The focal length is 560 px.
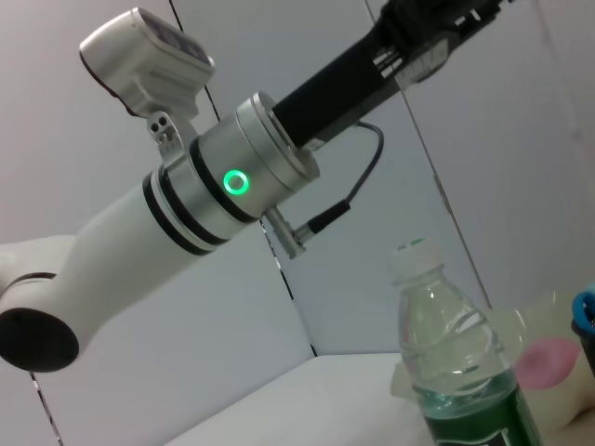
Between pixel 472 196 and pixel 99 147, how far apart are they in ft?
1.84

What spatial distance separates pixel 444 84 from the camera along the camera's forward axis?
584 millimetres

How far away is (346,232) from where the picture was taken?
78.9 cm

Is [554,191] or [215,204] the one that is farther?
[554,191]

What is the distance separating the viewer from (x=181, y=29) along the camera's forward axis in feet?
3.14

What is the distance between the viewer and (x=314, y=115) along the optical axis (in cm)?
31.0

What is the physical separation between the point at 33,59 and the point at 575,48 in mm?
731

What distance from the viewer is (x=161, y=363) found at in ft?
2.79

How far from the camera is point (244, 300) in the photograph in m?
0.93

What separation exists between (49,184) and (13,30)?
236 millimetres

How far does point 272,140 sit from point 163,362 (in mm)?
635

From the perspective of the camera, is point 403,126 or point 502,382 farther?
point 403,126

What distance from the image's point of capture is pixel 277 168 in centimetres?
30.6

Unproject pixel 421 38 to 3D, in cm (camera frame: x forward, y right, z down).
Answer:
(29.9, 6.2, -9.8)

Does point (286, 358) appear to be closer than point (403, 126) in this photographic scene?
No

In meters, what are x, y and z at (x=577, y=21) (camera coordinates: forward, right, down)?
(0.466, 0.225, -0.166)

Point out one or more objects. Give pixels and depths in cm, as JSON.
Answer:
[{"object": "pale plate", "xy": [521, 321], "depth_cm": 56.9}]

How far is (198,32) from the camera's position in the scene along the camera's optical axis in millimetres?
922
